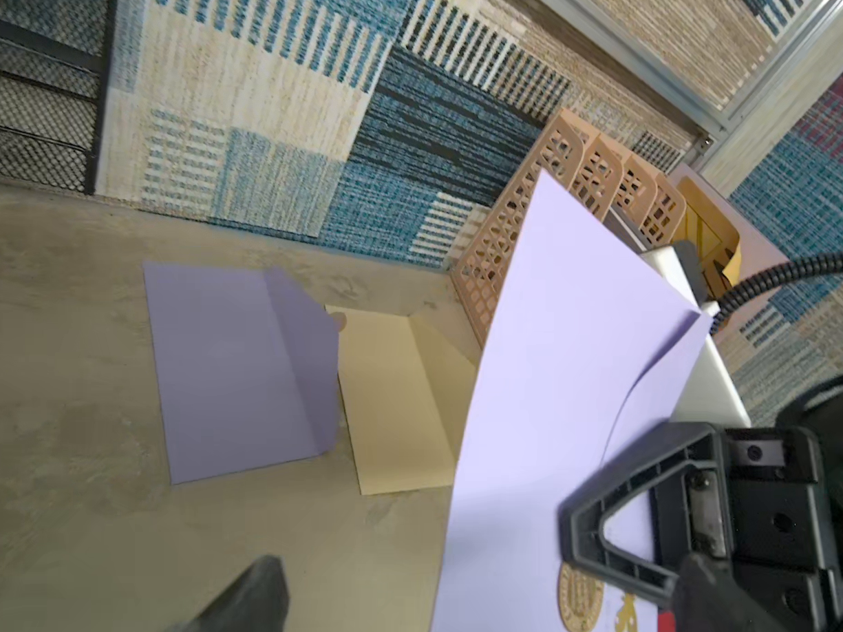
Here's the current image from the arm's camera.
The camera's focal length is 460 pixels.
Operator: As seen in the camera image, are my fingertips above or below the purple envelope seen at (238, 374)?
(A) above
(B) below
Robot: B
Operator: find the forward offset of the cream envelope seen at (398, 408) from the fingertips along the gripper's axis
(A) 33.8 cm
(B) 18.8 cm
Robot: A
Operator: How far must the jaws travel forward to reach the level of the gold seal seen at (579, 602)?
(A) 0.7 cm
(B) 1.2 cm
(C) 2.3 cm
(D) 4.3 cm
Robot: C
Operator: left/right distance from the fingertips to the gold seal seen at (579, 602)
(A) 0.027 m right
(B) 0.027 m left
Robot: A
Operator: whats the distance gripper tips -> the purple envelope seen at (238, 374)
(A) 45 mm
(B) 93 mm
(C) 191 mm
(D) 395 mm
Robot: D
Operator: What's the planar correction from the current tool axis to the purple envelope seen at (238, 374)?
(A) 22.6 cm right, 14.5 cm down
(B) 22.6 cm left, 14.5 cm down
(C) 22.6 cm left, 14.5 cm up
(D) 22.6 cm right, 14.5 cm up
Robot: B
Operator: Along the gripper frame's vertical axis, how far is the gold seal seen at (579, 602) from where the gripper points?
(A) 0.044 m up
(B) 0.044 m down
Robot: B
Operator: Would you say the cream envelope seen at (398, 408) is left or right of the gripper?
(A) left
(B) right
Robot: A
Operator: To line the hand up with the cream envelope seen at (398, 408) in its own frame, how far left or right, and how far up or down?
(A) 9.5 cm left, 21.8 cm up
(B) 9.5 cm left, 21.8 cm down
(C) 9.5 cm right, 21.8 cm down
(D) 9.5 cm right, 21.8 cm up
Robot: B
